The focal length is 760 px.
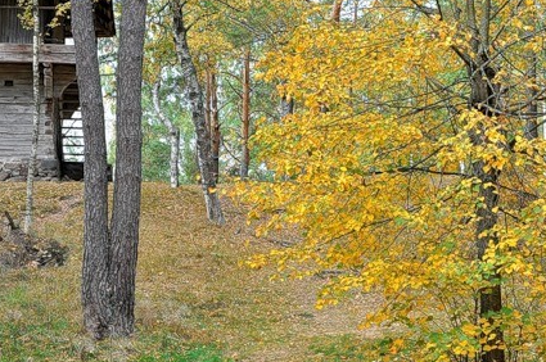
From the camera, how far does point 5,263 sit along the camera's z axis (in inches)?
607

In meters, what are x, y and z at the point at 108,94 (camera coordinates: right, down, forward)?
(-7.90, -4.17, 35.95)

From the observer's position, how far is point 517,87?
8182 mm

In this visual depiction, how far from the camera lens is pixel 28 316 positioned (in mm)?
12226

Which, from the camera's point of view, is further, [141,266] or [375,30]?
[141,266]

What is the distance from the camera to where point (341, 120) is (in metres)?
7.78

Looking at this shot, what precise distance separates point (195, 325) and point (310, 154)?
255 inches

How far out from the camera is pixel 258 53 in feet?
90.2

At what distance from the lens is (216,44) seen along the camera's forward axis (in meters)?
24.8

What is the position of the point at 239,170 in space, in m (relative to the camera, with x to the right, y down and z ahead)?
(-1.49, -0.49, 33.79)

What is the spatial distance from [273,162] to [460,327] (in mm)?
2376

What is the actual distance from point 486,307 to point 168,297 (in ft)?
25.4

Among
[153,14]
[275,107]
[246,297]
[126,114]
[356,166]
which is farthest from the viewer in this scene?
[275,107]

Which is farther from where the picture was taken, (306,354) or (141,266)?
(141,266)

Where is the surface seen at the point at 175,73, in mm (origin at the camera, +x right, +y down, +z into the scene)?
(-4193, -4617, 32412)

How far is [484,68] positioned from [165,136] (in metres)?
36.3

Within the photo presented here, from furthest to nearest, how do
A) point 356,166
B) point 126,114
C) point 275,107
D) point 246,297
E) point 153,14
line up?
point 275,107 → point 153,14 → point 246,297 → point 126,114 → point 356,166

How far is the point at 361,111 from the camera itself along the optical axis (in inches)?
316

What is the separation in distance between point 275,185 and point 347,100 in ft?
3.93

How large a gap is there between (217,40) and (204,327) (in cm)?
1316

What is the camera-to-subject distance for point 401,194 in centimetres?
833

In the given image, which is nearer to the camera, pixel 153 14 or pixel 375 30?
pixel 375 30

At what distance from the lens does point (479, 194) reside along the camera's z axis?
7836mm
